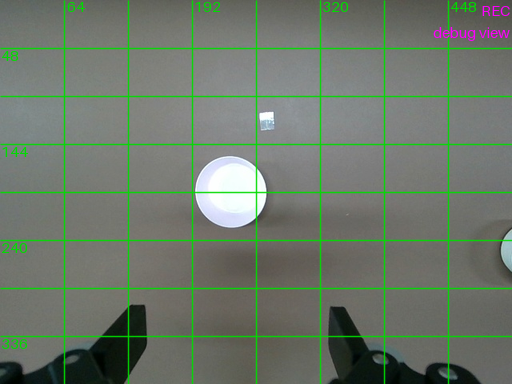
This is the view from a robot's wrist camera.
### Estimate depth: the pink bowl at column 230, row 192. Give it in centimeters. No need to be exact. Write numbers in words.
fifty-six centimetres

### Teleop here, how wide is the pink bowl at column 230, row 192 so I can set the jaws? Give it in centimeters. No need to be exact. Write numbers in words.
thirteen centimetres

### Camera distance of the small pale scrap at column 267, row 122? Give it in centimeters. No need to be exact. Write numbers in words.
fifty-four centimetres

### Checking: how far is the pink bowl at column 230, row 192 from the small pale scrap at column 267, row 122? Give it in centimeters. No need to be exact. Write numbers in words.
fourteen centimetres

